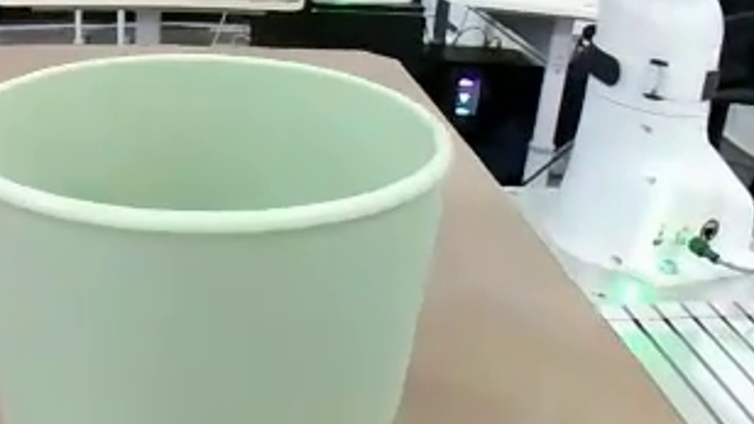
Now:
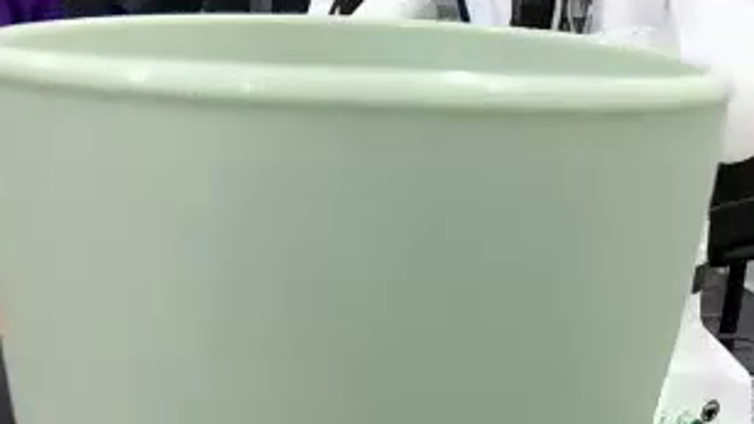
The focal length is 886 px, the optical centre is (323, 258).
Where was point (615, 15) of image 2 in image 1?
out of view
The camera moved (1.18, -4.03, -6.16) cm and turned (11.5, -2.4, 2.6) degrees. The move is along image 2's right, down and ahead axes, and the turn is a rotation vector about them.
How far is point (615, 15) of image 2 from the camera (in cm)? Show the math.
In image 1: out of view, so can't triangulate
Depth ≈ 459.4 cm
